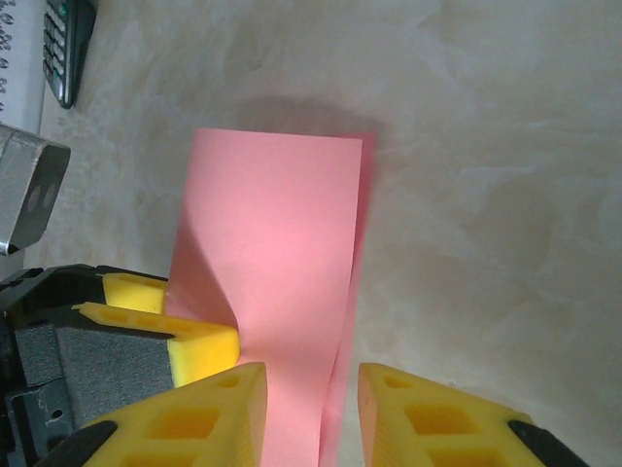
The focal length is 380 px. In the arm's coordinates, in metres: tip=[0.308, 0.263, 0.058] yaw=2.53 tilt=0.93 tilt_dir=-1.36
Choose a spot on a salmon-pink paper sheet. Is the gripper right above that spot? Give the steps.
Salmon-pink paper sheet: pixel (266, 258)
Spot straight below the gripper: (411, 356)
Gap right in the image ≈ -0.057 m
Gap up in the image ≈ 0.034 m
Image right, in the arm's axes = (cos(yaw), sin(yaw)) = (cos(2.53), sin(2.53)) = (-0.819, 0.574)
Image up, in the arm's axes = (-sin(yaw), cos(yaw)) = (-0.574, -0.819)
Move = gap right · image right + gap up · image up = -0.057 · (-0.819, 0.574) + 0.034 · (-0.574, -0.819) = (0.027, -0.061) m
Target = tip + move = (0.308, 0.263) + (0.027, -0.061) = (0.335, 0.202) m
Distance to move = √(0.027² + (-0.061)²) = 0.067 m
Lined up (within 0.02 m)? 0.067 ≥ 0.02, so no
